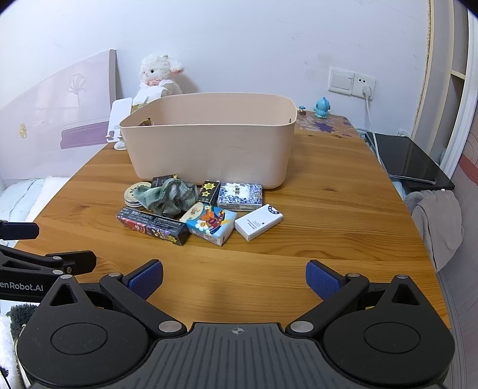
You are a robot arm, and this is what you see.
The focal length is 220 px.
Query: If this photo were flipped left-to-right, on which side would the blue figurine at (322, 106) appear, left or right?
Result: left
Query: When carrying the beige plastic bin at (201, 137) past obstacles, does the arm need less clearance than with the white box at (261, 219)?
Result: no
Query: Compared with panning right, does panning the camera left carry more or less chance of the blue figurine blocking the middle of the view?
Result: less
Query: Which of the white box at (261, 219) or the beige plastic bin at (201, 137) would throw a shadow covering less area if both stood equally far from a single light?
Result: the white box
